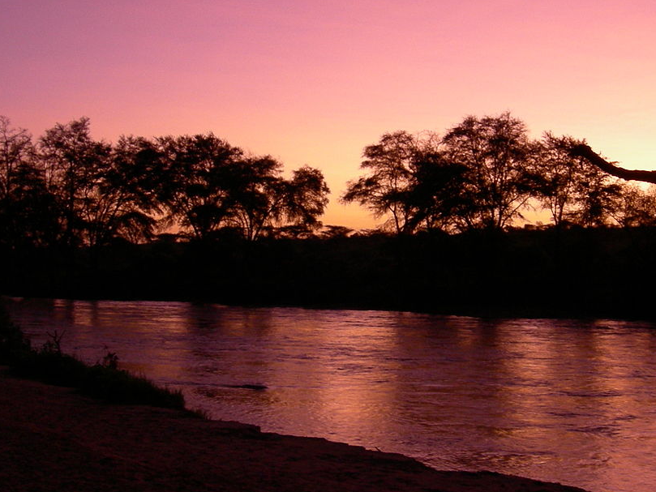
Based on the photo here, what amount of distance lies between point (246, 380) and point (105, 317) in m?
20.0

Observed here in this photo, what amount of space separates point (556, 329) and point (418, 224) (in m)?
19.6

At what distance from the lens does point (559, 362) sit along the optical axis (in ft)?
67.6

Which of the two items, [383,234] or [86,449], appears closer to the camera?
[86,449]

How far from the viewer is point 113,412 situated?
941cm

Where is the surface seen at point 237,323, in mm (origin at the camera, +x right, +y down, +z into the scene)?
(-3628, 3100, 33088)

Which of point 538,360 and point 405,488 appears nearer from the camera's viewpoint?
point 405,488

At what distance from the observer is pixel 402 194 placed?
51.7 m

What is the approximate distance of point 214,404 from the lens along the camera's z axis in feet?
40.9

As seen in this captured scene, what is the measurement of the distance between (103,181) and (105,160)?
1517 mm

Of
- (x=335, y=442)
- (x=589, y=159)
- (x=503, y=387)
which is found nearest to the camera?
(x=589, y=159)

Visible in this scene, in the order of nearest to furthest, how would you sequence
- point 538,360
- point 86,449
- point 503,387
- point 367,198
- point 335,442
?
1. point 86,449
2. point 335,442
3. point 503,387
4. point 538,360
5. point 367,198

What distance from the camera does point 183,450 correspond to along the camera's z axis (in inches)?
293

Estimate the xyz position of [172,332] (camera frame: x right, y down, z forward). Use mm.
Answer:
(-5118, 2850, 26887)

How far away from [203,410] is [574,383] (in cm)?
853

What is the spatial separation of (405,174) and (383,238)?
4641 mm

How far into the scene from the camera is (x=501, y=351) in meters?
23.2

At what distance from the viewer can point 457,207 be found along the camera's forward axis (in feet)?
163

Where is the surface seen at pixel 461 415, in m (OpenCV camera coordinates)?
(1.98, 2.52, 12.38)

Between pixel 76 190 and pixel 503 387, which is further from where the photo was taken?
pixel 76 190

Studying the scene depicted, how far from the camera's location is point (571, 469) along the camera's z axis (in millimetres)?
9107

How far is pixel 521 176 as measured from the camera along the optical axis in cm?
4852

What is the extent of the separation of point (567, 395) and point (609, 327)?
786 inches
